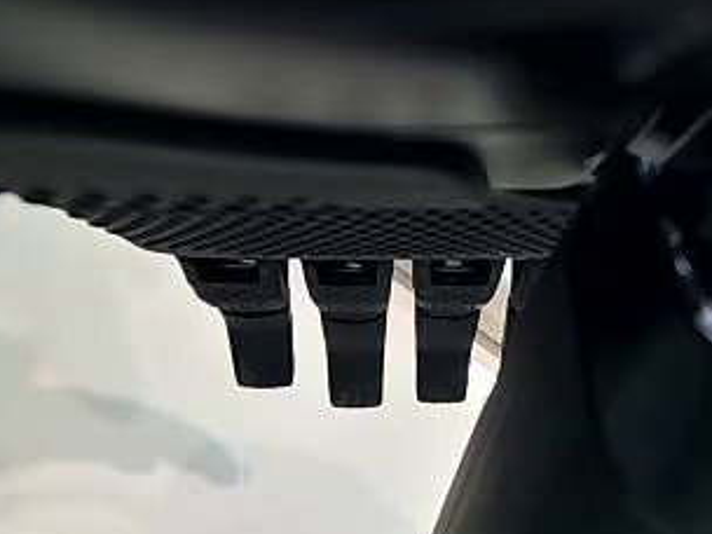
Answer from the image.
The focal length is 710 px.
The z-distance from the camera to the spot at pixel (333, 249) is 4 inches.
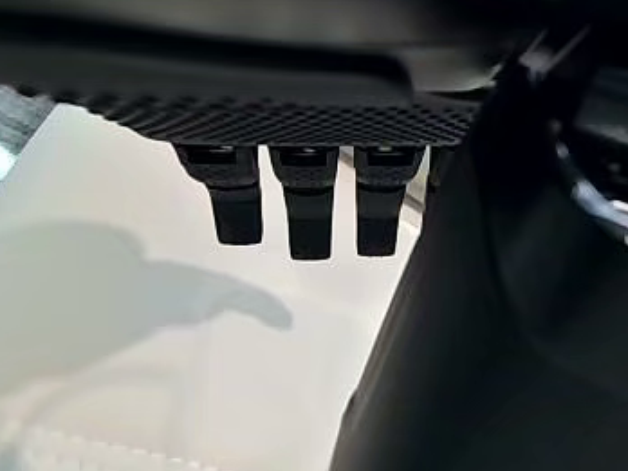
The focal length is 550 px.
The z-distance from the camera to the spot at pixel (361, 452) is 4 inches.
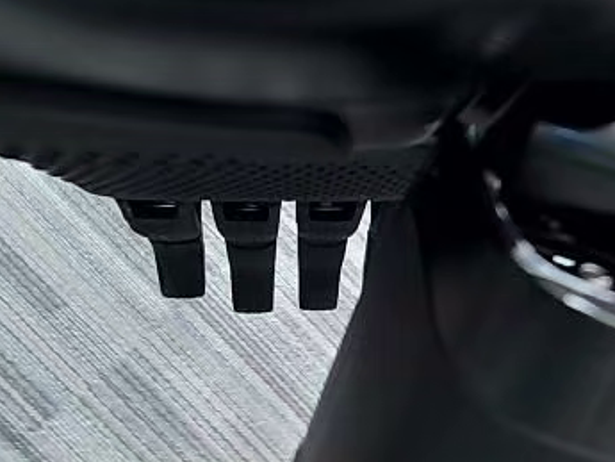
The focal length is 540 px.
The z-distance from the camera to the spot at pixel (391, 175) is 3 inches.
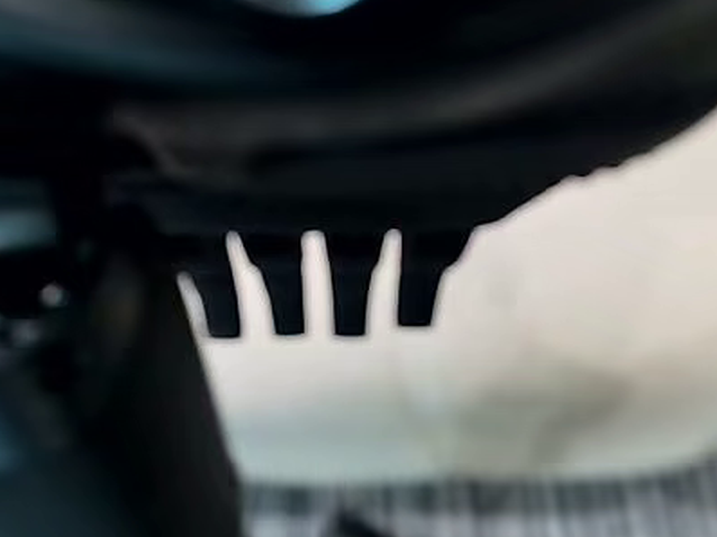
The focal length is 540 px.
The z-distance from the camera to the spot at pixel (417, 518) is 25 inches.
